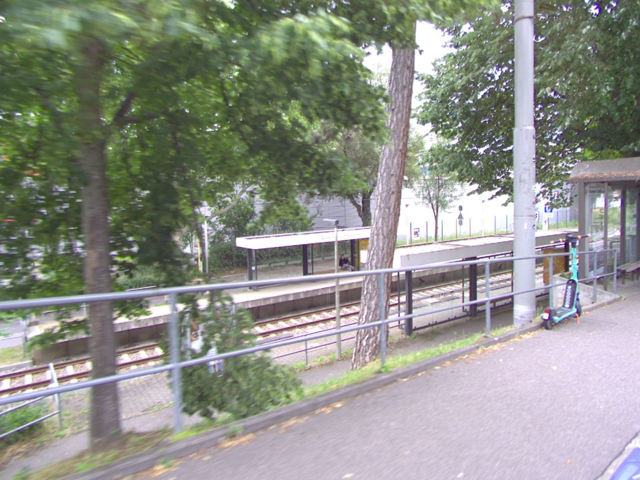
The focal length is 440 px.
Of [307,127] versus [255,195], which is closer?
[307,127]

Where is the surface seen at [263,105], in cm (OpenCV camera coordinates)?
(-37, -84, 284)

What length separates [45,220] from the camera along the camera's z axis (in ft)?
10.9

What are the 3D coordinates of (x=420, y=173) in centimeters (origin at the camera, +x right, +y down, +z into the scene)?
(849, -548, 3813)

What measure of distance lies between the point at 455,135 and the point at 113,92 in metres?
13.8

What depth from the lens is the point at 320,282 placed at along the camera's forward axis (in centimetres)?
2479

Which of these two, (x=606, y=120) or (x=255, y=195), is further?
(x=606, y=120)

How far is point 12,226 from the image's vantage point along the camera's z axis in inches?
134

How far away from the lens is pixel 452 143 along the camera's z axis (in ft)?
49.2

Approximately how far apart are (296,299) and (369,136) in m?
20.4

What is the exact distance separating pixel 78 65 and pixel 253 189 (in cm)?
314

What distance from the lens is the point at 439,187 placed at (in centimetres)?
4101

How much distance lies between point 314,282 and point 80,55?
23.3 meters

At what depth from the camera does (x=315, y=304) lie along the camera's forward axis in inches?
956

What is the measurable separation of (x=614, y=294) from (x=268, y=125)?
327 inches

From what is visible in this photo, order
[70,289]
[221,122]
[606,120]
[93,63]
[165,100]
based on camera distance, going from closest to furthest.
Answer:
[93,63]
[165,100]
[221,122]
[70,289]
[606,120]

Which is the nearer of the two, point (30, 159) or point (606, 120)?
point (30, 159)

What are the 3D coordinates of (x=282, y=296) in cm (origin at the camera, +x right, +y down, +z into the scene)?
(-193, 271, 2215)

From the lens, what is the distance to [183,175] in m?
3.59

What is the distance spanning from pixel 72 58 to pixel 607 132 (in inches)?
583

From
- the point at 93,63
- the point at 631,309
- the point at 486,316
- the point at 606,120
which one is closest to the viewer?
the point at 93,63

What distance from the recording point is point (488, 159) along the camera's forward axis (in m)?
14.6

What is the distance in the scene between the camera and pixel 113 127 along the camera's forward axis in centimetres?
328
